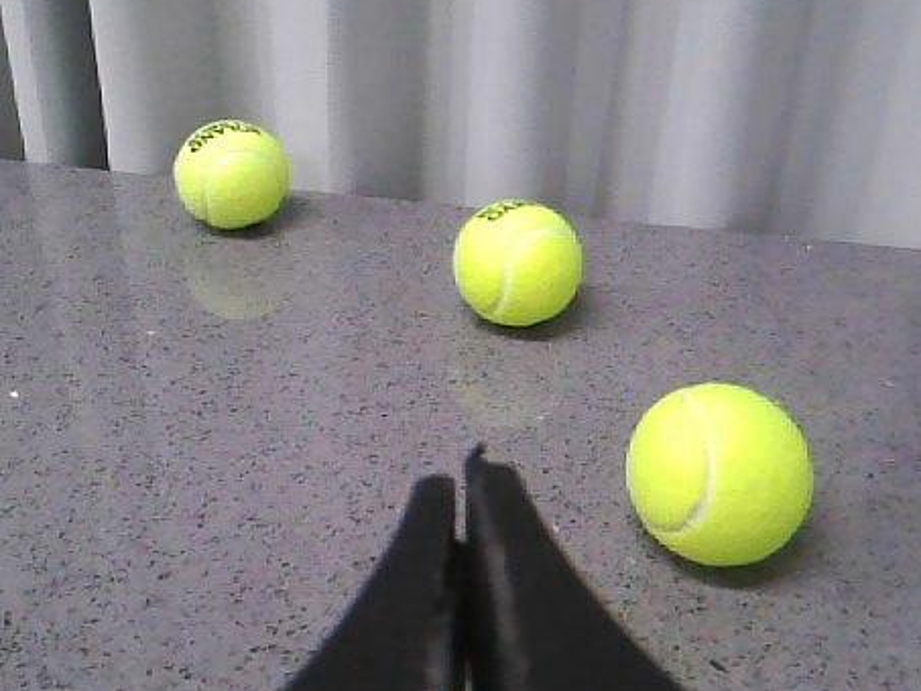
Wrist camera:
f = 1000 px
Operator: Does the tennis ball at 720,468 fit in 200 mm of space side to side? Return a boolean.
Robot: true
